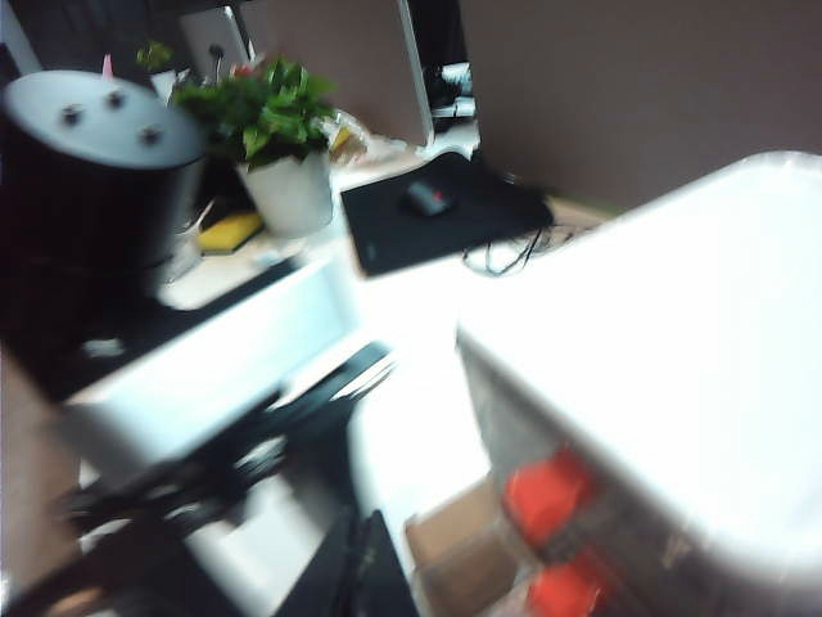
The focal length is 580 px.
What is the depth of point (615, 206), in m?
0.79
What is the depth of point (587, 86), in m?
0.74
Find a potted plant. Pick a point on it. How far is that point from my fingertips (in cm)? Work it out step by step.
Where the fingertips would meet: at (363, 534), depth ≈ 9.6 cm
Potted plant: at (261, 116), depth ≈ 86.3 cm
Ahead = object depth - fingertip depth = 86.3 - 9.6 = 76.7 cm
Right of the fingertips ≈ -22.2 cm
Down from the fingertips ≈ -31.7 cm
Straight-line distance = √(ahead² + right² + down²) = √(76.7² + (-22.2)² + (-31.7)²) = 85.9 cm
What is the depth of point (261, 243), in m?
1.01
